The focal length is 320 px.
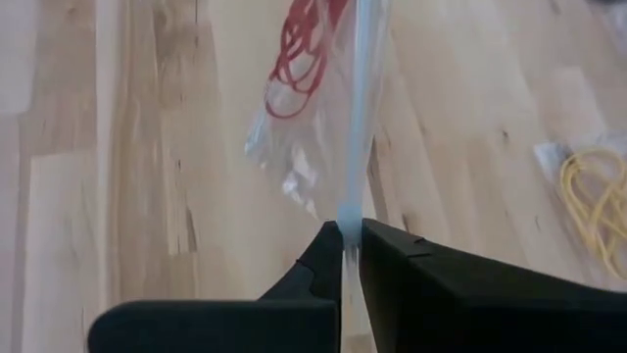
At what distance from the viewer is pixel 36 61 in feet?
0.760

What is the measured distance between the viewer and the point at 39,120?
0.721 ft

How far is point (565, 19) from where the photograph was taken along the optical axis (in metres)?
0.244

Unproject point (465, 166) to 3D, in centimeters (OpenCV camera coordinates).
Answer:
(10.2, -0.9, 21.4)

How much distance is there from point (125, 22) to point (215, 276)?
204 mm

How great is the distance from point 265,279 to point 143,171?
10.9 centimetres

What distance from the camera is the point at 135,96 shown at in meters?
0.225

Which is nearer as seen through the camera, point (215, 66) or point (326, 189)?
point (326, 189)

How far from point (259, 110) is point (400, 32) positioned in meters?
0.123

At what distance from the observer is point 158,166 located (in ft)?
0.697

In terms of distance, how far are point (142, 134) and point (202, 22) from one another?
9.8 cm

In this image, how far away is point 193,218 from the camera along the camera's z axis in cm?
20.4

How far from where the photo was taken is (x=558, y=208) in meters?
0.207

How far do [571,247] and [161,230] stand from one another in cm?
26.2

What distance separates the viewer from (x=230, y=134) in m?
0.219

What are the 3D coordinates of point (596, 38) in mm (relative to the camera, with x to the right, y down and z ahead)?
(214, -107, 240)

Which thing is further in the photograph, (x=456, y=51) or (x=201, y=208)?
(x=456, y=51)

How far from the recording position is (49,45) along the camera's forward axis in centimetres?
23.5

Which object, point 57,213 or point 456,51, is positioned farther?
point 456,51

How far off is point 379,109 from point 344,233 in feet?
0.488

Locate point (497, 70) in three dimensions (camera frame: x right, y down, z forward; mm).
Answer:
(135, -81, 233)
